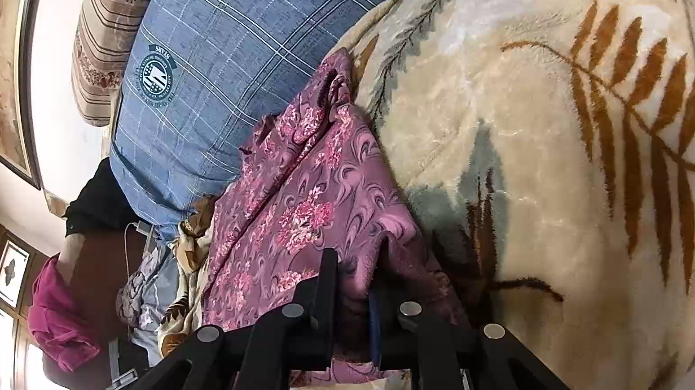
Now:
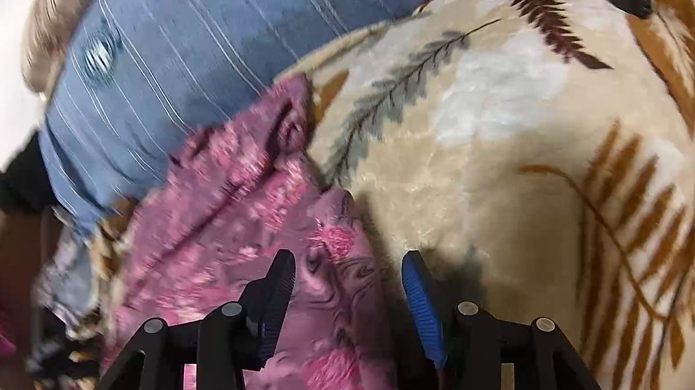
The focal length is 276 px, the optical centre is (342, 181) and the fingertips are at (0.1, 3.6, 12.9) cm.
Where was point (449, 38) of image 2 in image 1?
out of view
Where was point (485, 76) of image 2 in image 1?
out of view
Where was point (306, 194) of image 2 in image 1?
[355, 127]
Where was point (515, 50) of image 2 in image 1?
out of view
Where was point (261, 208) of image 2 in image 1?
[323, 155]
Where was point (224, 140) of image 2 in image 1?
[285, 115]
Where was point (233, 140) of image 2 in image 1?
[292, 112]
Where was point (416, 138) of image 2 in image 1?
[431, 60]
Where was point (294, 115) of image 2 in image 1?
[339, 77]
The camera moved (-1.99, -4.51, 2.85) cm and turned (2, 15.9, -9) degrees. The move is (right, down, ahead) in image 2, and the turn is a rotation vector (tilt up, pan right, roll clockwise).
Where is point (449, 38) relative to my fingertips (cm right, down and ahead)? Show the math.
In image 1: out of view, so can't triangulate
Estimated depth: about 20.4 cm
Right of the camera: about 9.4 cm
Down from the camera: about -12.5 cm
Offset = (right, down, depth) - fingertips = (9.4, -12.5, 20.4) - (0.1, 3.6, 12.9) = (9.3, -16.1, 7.5) cm
Between the fingers? no
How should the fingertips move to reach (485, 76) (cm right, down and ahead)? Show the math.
In image 1: out of view, so can't triangulate
Estimated depth: about 14.6 cm
Right of the camera: about 8.9 cm
Down from the camera: about -6.5 cm
Offset = (right, down, depth) - fingertips = (8.9, -6.5, 14.6) - (0.1, 3.6, 12.9) = (8.8, -10.1, 1.7) cm
Between the fingers? no
